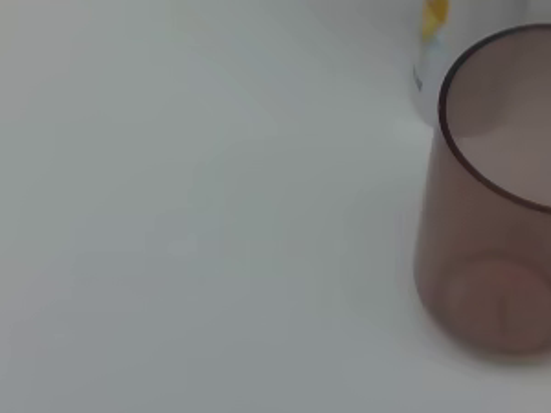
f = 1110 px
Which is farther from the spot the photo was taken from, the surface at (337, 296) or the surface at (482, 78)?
The surface at (337, 296).
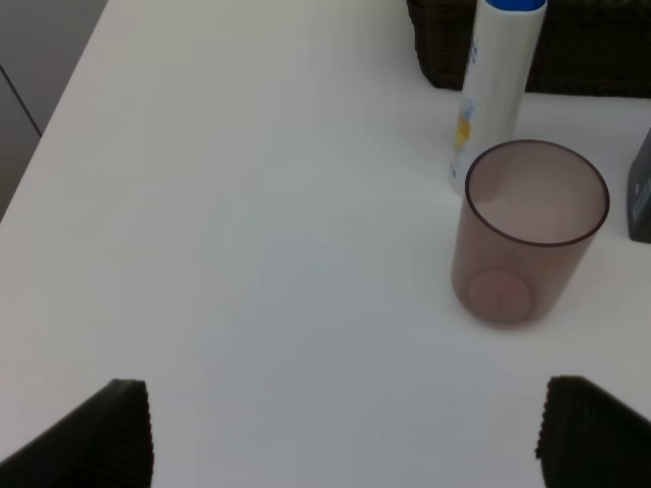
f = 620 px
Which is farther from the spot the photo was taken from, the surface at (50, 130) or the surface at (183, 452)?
The surface at (50, 130).
